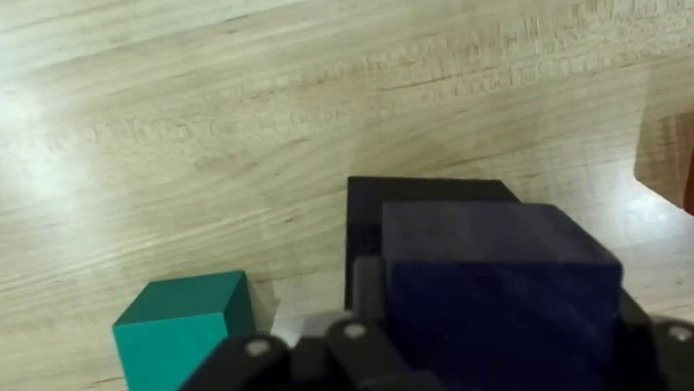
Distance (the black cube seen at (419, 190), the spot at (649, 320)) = 130 mm.
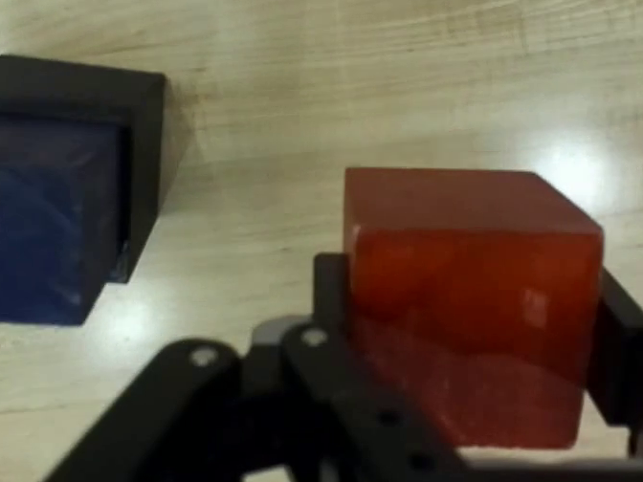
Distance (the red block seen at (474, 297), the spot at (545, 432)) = 35 mm.
